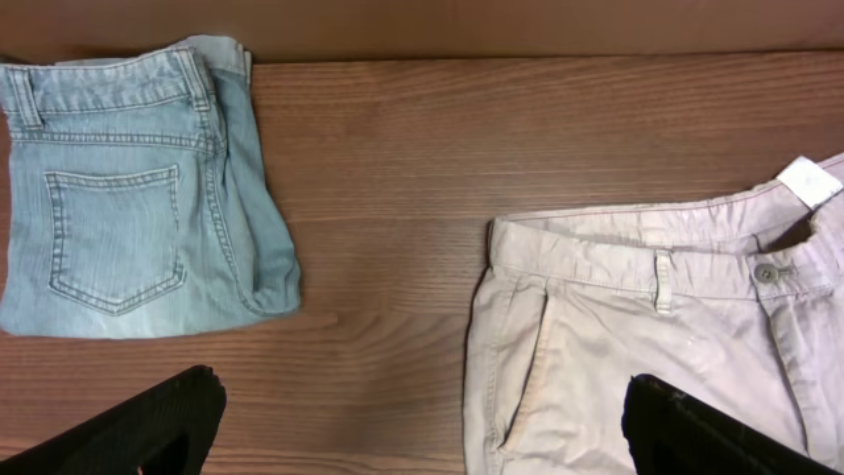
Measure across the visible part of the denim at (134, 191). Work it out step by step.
Real span ≈ 24.7 cm
Edge pixels: (114, 59), (156, 337)
Span in pixels = √((156 - 114)² + (337 - 59)²) = 281 px
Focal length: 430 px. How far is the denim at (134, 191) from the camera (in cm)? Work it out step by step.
Distance = focal length × real span / span in pixels = 430 × 24.7 / 281 = 37.8 cm
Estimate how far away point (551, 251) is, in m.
0.394
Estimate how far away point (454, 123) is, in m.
0.421
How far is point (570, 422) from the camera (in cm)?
37.0
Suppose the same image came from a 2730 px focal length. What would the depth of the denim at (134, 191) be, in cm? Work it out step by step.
Distance = focal length × real span / span in pixels = 2730 × 24.7 / 281 = 240.0 cm
